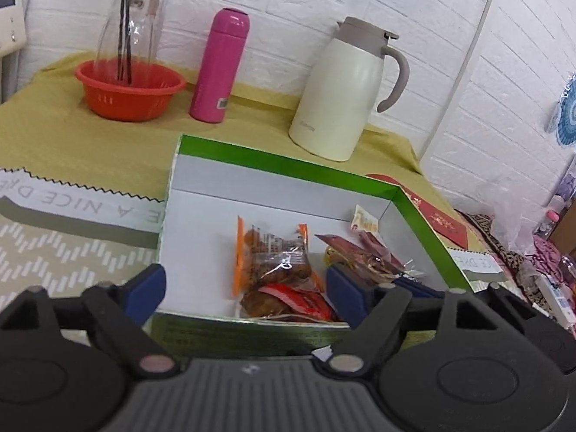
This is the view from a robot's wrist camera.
> Would the pink bottle go between two walls 3 cm apart? Return JSON.
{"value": false}
> Which object, the pink bottle or the green-rimmed white cardboard box, has more distance to the camera? Return JSON.
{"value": "pink bottle"}
